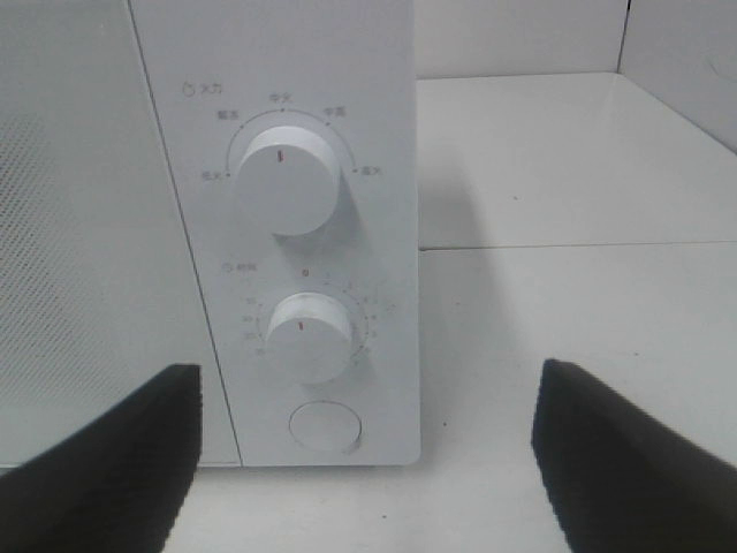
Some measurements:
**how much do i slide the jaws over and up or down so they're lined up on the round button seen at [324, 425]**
Left: 1.9 cm / down: 10.7 cm.

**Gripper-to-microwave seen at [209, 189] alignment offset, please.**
Left: 5.9 cm / up: 1.6 cm.

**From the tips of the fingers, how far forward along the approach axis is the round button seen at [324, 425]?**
About 13.4 cm.

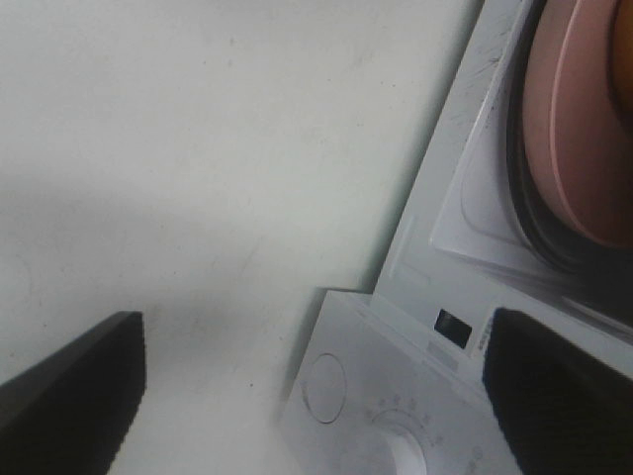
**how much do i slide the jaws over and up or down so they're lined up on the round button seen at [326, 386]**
Right: 0.8 cm / down: 10.9 cm.

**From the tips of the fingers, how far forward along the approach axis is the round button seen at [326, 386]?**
About 11.7 cm.

